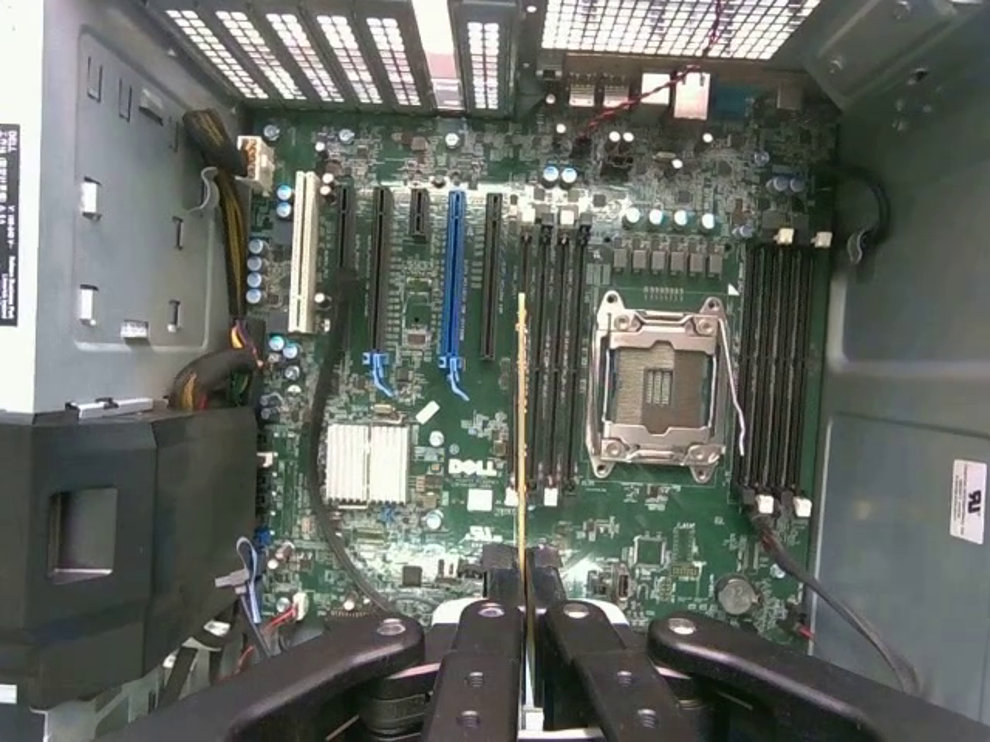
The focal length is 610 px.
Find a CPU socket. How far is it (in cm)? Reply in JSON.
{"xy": [658, 379], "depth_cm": 33.5}
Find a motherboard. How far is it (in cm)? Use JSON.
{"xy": [655, 240], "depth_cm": 33.5}
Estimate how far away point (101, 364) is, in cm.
23.0
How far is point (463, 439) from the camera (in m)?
0.341
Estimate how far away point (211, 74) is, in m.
0.295
